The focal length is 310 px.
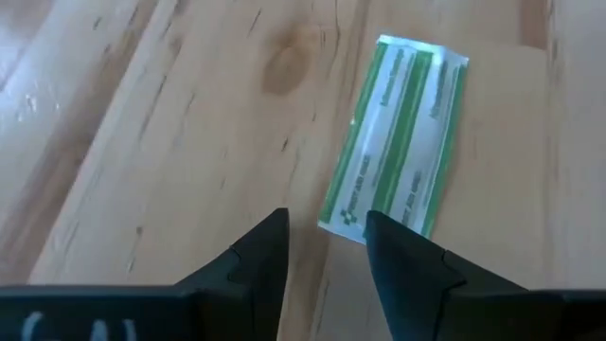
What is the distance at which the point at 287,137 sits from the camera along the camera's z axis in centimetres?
12.1

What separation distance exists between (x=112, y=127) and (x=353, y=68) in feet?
0.331

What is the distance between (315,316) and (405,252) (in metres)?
0.045

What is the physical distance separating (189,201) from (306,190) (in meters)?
0.043

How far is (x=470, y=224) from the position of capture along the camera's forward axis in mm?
113

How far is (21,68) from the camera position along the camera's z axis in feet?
0.415

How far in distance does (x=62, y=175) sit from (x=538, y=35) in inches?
8.23

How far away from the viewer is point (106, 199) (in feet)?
0.368

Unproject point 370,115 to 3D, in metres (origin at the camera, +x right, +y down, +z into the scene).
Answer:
(0.027, -0.024, 0.124)

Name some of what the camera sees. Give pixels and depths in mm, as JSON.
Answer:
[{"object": "pale green-and-white strip packet", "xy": [393, 142], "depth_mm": 121}]

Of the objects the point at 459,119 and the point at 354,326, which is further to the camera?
the point at 459,119

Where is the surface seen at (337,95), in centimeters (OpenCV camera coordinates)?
(1.3, -3.3, 12.7)

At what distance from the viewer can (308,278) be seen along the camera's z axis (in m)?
0.106

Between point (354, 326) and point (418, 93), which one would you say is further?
point (418, 93)

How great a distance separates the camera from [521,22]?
0.140 m

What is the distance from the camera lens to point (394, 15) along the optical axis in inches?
5.47

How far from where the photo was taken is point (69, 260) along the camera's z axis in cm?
10.6
